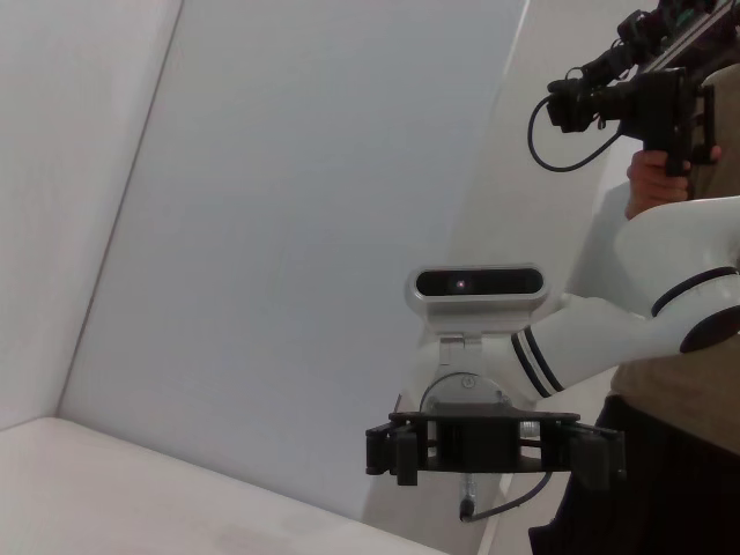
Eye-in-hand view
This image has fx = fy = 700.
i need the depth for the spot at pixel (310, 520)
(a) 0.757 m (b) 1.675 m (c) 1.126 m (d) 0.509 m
a
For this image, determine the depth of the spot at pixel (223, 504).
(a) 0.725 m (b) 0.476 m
a
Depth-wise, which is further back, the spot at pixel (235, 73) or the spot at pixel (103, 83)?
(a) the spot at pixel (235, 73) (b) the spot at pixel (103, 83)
a
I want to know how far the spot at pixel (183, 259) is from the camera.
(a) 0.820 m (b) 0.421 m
a
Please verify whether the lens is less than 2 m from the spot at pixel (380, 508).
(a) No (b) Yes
b
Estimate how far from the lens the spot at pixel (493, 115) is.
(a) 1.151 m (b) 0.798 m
b
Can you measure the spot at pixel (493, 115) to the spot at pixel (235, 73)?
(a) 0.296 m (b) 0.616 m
a
